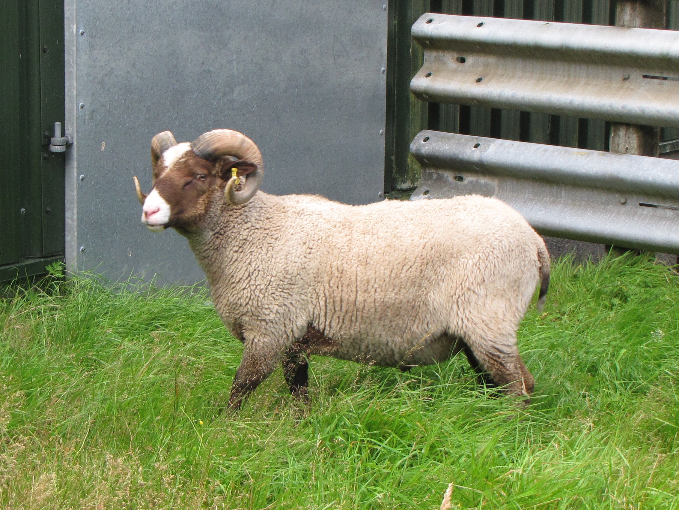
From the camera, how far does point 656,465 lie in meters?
3.30

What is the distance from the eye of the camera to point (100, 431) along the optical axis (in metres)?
3.40

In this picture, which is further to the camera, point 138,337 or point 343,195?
point 343,195

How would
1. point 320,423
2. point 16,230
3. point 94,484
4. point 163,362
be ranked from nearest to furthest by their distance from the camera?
1. point 94,484
2. point 320,423
3. point 163,362
4. point 16,230

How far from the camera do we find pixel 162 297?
529cm

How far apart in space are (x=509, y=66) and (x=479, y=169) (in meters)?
0.80

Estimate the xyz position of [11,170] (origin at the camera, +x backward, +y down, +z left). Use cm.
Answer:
(-509, -54, 208)

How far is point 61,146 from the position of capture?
17.1 feet

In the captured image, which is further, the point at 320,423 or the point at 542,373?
the point at 542,373

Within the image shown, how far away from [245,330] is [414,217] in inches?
40.6

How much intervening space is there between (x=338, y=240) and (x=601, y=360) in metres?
1.69

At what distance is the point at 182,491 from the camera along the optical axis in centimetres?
289

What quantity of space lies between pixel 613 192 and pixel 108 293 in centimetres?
351

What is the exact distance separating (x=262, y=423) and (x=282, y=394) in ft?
2.15

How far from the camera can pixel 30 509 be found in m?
2.65

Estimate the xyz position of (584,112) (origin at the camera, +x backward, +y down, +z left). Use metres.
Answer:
(-5.64, -1.00, -1.72)

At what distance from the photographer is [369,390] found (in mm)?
3830

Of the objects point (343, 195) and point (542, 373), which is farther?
point (343, 195)

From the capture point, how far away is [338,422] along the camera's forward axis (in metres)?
3.57

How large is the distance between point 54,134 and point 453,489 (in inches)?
142

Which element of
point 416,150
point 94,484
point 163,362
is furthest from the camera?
point 416,150

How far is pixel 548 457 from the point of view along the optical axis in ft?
10.8

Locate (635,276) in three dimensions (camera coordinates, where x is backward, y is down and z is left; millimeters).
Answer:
(-5574, 152, -2058)
